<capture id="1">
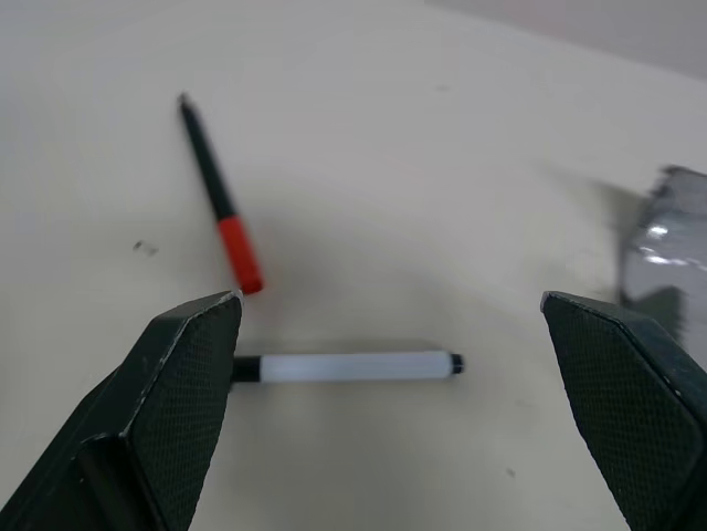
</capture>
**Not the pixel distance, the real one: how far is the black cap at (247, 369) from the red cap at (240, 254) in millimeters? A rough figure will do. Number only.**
49

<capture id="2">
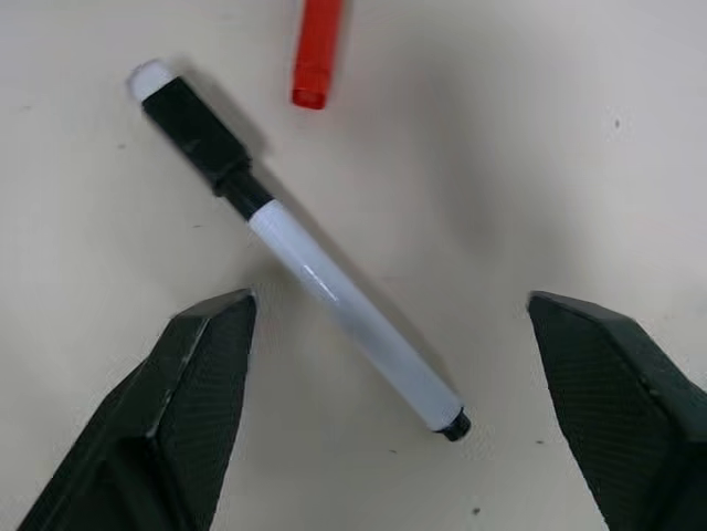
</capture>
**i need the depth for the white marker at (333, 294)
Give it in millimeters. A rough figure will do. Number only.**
110

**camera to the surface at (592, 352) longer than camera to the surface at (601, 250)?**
No.

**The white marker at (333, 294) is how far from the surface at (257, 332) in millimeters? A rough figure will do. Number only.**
23

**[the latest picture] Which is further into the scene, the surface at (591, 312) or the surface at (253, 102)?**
surface at (253, 102)

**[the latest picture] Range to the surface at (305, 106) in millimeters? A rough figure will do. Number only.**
120

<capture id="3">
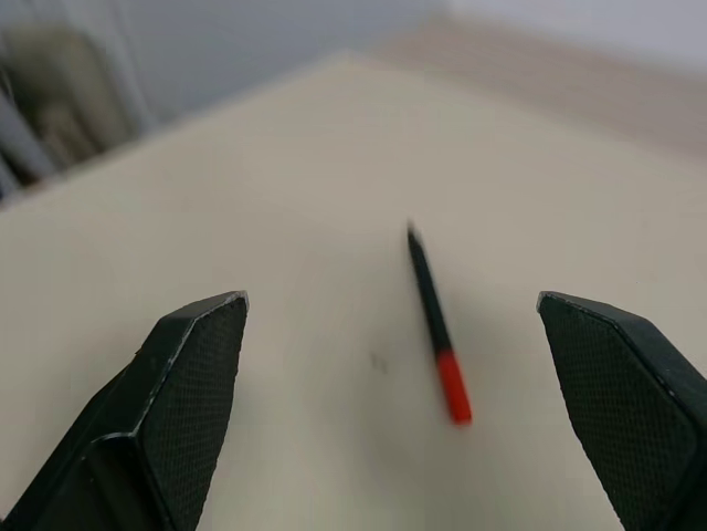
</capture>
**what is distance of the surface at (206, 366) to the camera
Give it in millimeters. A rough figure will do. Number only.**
77

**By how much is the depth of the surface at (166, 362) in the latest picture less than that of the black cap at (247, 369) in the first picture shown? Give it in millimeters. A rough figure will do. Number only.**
87

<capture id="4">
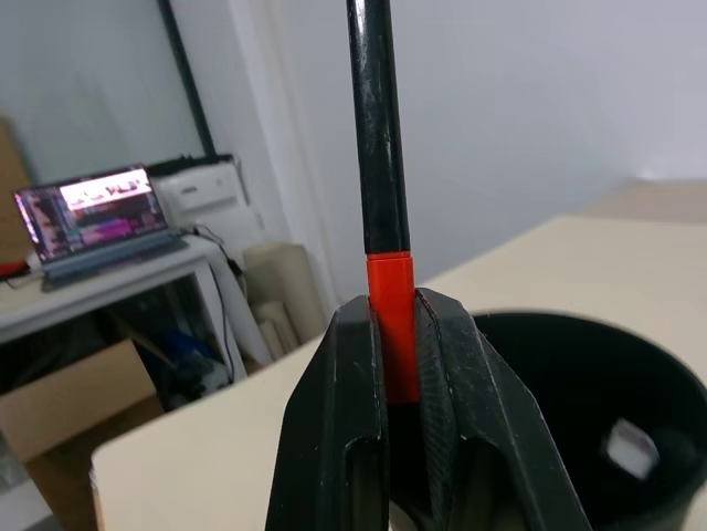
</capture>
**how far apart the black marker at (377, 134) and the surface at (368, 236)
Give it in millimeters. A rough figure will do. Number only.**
21

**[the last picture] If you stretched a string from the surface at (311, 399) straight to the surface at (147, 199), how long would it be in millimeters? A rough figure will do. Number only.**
1250

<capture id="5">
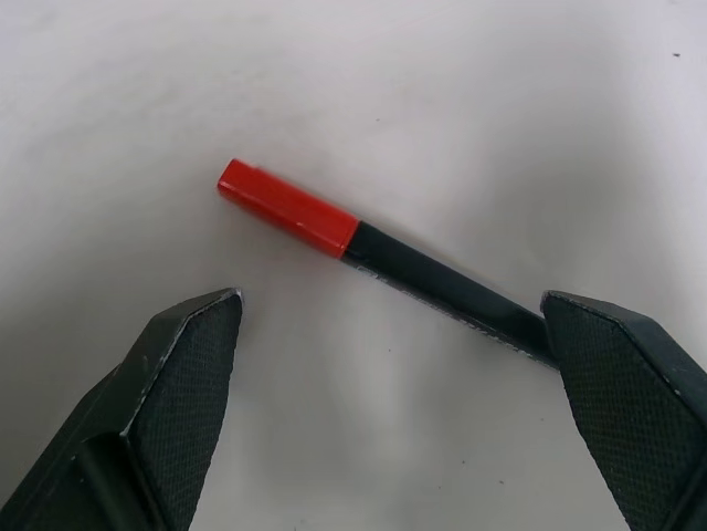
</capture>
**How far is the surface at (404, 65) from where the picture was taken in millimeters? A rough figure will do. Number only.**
136

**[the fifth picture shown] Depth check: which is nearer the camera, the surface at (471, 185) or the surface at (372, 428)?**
surface at (372, 428)

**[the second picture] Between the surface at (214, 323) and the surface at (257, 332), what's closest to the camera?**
surface at (214, 323)

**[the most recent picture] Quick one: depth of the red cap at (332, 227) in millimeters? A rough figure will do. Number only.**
110

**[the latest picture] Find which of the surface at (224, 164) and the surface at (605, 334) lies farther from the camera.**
surface at (224, 164)

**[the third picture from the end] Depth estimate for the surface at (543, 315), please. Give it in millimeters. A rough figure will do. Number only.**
102

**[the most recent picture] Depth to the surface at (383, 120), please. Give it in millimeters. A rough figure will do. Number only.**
132

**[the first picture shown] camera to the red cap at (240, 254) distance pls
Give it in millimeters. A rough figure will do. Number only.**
178

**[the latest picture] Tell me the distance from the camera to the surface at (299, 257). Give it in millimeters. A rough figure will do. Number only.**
122

